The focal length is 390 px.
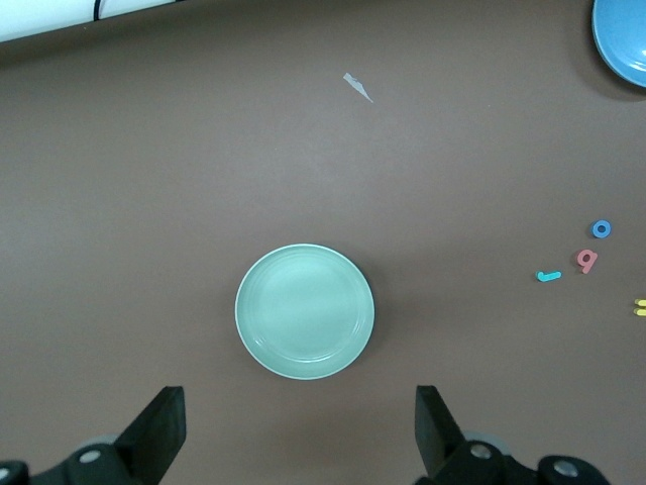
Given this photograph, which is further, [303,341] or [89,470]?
[303,341]

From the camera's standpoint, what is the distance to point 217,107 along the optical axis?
552 millimetres

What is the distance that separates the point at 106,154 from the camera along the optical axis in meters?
0.565

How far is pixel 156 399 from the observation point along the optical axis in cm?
13.7

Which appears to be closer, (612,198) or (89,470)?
(89,470)

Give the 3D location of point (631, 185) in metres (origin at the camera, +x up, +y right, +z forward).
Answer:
(0.086, 0.427, 0.542)

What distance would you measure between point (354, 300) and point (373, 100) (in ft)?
0.930

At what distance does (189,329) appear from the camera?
0.589m

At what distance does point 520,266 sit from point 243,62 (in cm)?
48.8

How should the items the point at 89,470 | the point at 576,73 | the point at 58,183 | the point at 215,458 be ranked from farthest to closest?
the point at 215,458 > the point at 58,183 > the point at 576,73 > the point at 89,470

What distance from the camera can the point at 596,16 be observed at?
503 millimetres

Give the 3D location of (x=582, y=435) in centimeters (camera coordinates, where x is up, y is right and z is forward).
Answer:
(-28.4, 38.7, 58.4)

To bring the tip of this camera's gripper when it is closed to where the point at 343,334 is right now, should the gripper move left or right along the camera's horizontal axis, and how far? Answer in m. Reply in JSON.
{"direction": "right", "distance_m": 0.036}

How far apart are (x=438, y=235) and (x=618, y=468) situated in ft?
1.469

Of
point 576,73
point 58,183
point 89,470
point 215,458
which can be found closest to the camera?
point 89,470

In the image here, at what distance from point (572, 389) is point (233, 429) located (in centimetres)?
51.6

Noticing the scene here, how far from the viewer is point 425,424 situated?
0.135 m

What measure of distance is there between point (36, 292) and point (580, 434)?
852mm

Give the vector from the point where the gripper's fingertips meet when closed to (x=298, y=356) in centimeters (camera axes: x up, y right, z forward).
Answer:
(-9.9, -3.1, 41.5)

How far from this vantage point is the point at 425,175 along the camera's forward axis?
1.811 feet

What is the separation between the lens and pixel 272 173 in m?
0.560

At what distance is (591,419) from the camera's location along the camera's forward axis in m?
0.580

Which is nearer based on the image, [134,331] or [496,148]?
[496,148]

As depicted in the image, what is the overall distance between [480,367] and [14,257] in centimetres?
72.0

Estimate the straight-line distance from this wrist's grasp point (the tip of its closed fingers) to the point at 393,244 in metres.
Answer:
0.419

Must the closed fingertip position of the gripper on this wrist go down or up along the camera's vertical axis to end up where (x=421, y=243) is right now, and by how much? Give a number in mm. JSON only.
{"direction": "up", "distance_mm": 68}

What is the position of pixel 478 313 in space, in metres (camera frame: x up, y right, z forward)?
(-0.098, 0.223, 0.570)
